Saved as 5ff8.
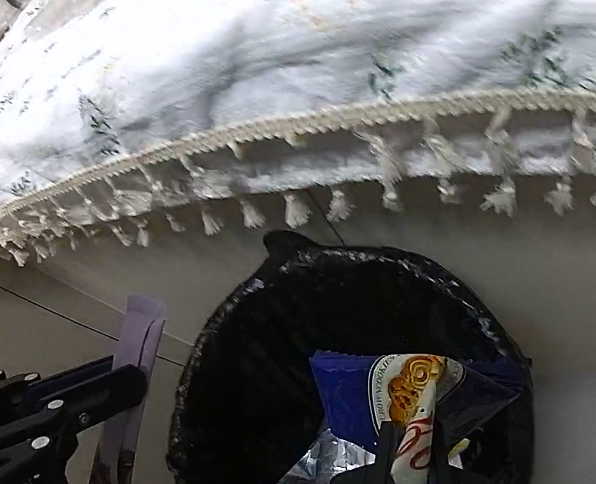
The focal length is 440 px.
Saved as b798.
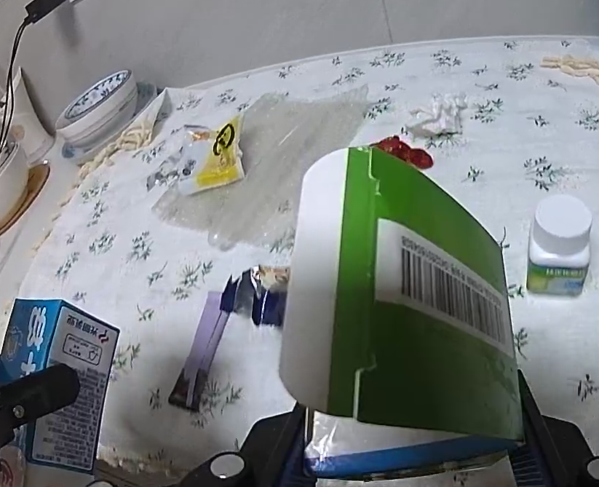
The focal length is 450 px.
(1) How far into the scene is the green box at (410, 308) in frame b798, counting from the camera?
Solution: 7.9 centimeters
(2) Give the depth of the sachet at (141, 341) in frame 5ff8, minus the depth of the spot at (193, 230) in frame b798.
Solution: -26.0 centimeters
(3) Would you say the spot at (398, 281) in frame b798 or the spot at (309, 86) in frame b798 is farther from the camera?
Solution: the spot at (309, 86) in frame b798
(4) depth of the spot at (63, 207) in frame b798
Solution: 62.2 centimeters
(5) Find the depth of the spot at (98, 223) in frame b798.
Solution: 54.6 centimeters
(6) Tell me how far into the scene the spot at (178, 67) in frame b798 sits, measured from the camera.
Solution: 70.1 centimeters
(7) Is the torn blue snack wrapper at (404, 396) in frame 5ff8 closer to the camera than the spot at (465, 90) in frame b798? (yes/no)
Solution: yes
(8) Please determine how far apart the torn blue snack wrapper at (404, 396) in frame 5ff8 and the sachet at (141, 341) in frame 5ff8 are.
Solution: 13.3 centimeters
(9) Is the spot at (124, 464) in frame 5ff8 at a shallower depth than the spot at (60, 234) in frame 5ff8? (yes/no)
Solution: yes
